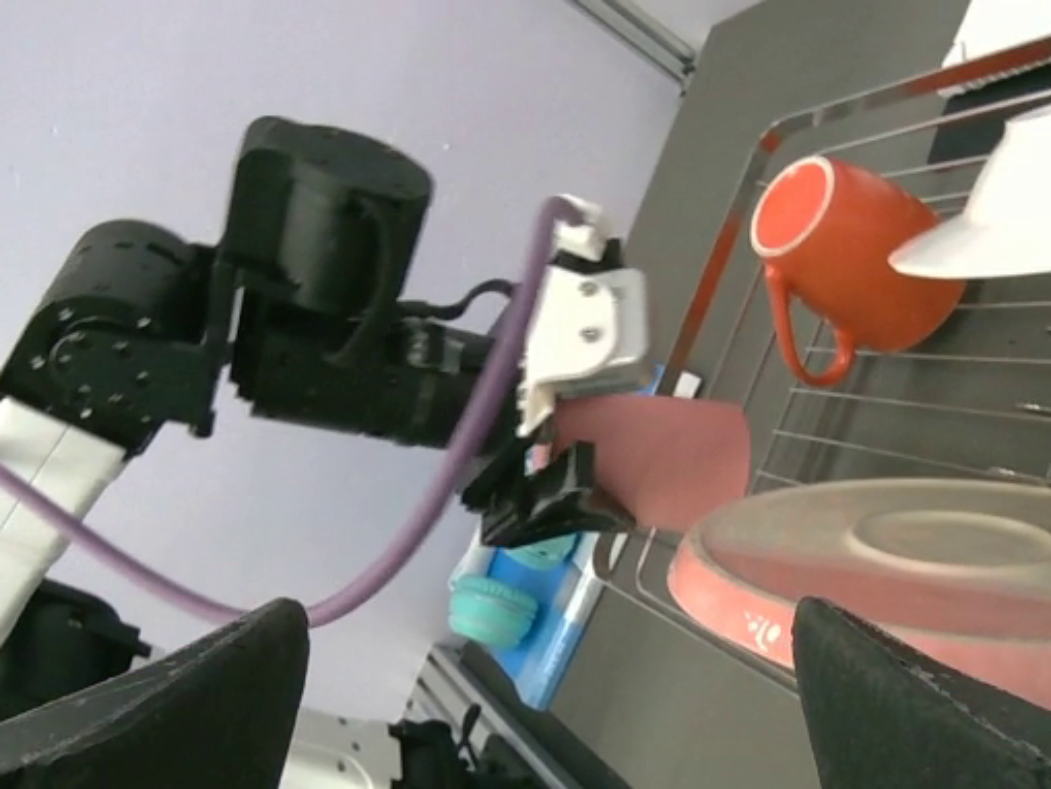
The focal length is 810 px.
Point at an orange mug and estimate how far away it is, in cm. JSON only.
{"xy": [849, 248], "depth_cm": 41.7}
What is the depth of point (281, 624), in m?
0.135
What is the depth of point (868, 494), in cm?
36.0
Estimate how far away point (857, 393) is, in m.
0.521
